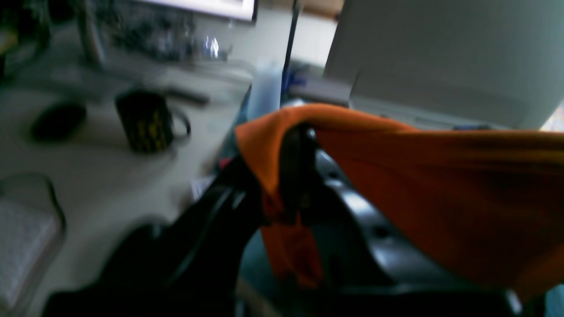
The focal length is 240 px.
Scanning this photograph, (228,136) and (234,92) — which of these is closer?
(228,136)

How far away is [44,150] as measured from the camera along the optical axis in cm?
42.9

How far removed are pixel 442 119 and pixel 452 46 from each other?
0.215 meters

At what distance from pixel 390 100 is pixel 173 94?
0.642m

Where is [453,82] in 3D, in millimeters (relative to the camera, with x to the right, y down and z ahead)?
(497, -233, 709)

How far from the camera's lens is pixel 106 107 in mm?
539

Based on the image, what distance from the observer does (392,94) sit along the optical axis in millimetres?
753

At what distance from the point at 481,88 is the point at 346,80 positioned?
0.401m

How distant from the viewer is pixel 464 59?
2.180 feet

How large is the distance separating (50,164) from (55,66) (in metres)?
0.388

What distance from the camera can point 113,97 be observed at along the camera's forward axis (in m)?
0.568

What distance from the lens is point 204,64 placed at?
767 millimetres

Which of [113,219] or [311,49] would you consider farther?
[311,49]

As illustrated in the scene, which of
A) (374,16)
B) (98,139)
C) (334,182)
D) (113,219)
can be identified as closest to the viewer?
(334,182)

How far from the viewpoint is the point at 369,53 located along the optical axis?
2.238 ft

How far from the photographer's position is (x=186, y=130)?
529mm

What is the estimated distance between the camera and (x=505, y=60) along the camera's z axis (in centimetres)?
65.3

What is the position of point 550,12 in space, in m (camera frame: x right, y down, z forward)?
(0.650, -0.365, 0.570)

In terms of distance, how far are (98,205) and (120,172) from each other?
0.228 feet

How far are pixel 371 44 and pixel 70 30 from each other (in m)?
0.976

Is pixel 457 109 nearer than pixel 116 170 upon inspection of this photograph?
No

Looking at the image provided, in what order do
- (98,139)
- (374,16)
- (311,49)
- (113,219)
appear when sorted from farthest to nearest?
(311,49) > (374,16) > (98,139) > (113,219)

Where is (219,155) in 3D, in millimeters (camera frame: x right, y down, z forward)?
(-137, -12, 490)
